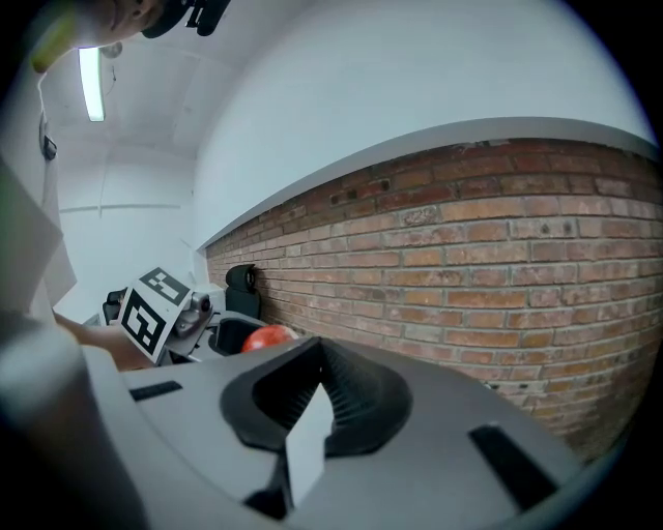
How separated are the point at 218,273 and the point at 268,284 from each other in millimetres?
1119

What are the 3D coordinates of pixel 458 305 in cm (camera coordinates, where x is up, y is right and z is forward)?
(-11.3, 33.9, 34.2)

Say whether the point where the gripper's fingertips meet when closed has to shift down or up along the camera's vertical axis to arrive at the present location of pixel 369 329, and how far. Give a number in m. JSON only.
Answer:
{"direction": "down", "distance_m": 0.175}

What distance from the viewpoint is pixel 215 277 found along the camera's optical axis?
1610mm

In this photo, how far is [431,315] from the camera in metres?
0.387

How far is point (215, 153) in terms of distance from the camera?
101.0 cm

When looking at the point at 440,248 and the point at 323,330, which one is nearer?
the point at 440,248

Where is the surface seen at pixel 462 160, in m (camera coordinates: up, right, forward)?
(0.268, 0.344, 0.293)

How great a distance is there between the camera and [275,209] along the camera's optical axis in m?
0.762

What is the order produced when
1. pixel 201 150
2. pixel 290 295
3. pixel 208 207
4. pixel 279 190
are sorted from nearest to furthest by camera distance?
pixel 279 190 → pixel 290 295 → pixel 208 207 → pixel 201 150

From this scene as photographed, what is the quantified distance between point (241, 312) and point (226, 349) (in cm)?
73.1

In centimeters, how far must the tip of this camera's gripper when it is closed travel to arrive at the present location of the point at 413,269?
39.0

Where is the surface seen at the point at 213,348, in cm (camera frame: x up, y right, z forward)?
(-9.2, -12.6, 13.4)

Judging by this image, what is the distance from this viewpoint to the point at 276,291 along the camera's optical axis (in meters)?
0.819

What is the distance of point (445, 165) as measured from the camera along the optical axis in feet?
1.053

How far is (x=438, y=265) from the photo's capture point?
0.370 metres

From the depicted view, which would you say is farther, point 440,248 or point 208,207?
point 208,207

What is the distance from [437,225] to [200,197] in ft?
6.905

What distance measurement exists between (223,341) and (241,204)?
73.0cm

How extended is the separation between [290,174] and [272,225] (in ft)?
1.198

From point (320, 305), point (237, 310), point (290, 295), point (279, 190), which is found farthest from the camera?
point (237, 310)

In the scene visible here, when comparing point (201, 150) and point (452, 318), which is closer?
point (452, 318)

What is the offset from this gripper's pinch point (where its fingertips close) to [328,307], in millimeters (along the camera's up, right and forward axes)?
(-124, 0, 501)

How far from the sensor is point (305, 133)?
0.417m

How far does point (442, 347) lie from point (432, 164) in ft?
1.698

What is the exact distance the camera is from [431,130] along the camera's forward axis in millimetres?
237

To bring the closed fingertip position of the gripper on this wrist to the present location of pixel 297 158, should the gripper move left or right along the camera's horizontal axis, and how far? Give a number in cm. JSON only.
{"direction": "left", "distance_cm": 9.9}
